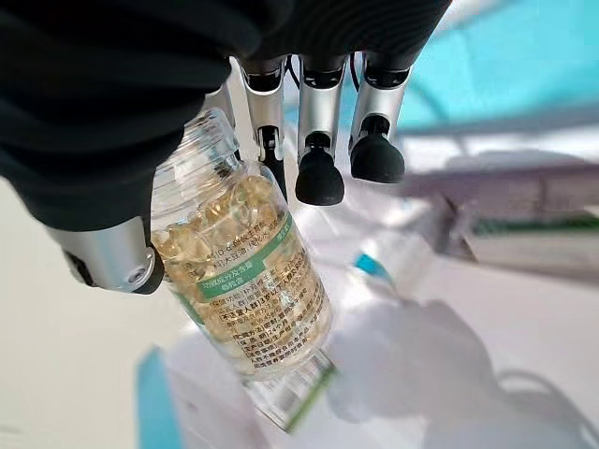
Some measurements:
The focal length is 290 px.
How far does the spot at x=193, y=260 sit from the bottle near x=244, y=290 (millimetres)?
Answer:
About 19 mm
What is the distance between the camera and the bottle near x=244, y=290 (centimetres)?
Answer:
About 9.4 cm
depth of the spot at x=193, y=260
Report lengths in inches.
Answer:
About 3.5 in
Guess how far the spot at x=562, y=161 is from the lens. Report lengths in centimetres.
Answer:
About 13.7 cm
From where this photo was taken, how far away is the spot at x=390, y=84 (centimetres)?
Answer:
About 9.7 cm
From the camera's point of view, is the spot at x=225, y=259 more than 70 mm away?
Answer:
Yes
